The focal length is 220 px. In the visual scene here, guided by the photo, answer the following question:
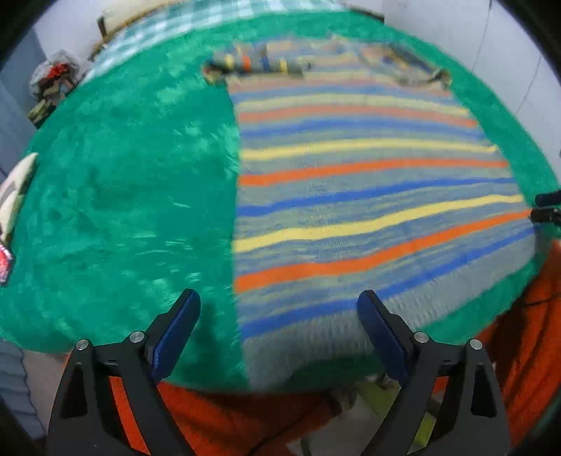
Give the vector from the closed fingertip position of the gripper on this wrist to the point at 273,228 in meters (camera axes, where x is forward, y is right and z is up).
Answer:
(0.015, -0.003, 0.037)

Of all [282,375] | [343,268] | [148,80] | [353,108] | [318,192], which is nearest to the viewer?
[282,375]

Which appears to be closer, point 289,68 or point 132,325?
point 132,325

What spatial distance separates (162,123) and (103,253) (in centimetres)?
17.5

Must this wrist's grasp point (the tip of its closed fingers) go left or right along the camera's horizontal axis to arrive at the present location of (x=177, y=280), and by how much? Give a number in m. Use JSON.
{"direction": "left", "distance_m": 0.068}

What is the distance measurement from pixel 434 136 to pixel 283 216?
0.688 feet

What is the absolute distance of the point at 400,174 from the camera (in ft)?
0.528

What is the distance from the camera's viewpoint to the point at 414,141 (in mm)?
180

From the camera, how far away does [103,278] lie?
13.3 cm

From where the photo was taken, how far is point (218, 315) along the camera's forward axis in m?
0.124

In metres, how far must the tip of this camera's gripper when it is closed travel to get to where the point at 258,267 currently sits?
0.018

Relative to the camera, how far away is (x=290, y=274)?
131 mm

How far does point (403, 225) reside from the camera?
0.141m

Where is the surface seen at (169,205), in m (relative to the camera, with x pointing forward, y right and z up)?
(0.163, -0.090, 0.023)

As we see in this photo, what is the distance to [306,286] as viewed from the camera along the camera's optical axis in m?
0.127

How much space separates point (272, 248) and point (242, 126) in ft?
0.437

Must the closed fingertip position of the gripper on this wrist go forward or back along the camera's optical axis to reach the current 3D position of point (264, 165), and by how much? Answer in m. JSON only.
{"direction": "forward", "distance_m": 0.040}

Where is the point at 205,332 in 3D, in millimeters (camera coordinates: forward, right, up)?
(120, -45, -62)

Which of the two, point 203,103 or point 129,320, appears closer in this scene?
point 129,320

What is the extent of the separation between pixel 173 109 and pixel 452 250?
0.350 meters

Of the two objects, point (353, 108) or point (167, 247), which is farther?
point (353, 108)

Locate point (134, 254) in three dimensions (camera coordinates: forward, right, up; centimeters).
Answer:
(14.4, -11.4, -1.7)

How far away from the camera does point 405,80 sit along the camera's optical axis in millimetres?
248

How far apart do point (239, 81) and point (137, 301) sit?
290 millimetres

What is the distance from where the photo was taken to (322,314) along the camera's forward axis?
4.71 inches

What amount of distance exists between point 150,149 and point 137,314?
176 millimetres

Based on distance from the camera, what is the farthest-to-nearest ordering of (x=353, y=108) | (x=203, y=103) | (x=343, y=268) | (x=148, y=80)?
(x=148, y=80), (x=203, y=103), (x=353, y=108), (x=343, y=268)
